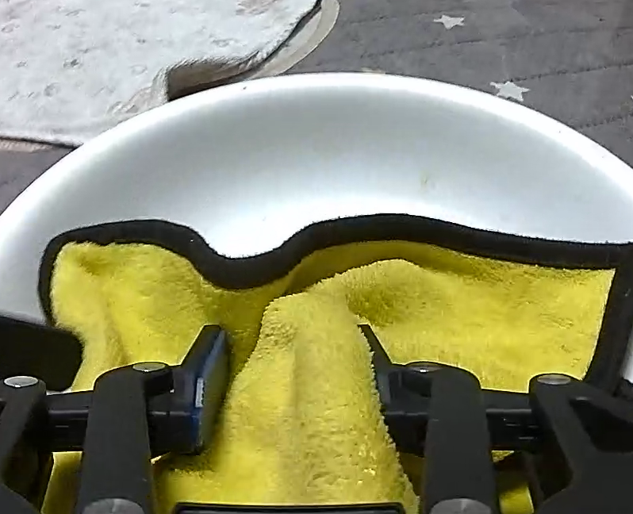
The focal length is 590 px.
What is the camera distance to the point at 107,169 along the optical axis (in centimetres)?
19.9

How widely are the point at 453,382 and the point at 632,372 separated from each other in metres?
0.099

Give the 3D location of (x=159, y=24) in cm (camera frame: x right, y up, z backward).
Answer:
(-11.1, 16.4, -38.9)

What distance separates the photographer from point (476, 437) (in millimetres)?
74

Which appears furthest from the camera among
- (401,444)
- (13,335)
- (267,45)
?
(267,45)

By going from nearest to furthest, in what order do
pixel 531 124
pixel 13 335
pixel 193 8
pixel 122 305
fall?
1. pixel 13 335
2. pixel 122 305
3. pixel 531 124
4. pixel 193 8

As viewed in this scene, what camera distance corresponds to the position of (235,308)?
0.493 feet

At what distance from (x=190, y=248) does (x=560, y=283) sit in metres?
0.098

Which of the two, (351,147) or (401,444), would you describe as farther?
(351,147)

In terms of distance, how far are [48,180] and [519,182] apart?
169mm

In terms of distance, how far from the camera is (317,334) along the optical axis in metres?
0.126

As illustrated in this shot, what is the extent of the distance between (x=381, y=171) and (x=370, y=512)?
0.597ft

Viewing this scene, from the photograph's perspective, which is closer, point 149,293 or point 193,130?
point 149,293

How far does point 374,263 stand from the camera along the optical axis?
164mm

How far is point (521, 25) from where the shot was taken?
38.3 cm

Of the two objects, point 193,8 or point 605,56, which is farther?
point 193,8

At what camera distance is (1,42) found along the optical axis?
382 mm

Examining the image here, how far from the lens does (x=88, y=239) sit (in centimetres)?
16.6

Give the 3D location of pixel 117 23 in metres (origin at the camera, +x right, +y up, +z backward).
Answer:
(-0.145, 0.169, -0.392)

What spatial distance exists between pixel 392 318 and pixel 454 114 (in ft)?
0.337

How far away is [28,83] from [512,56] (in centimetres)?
30.7

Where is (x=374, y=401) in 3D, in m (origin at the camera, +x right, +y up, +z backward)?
(0.010, -0.025, -0.101)

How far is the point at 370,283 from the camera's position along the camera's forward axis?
0.518 ft
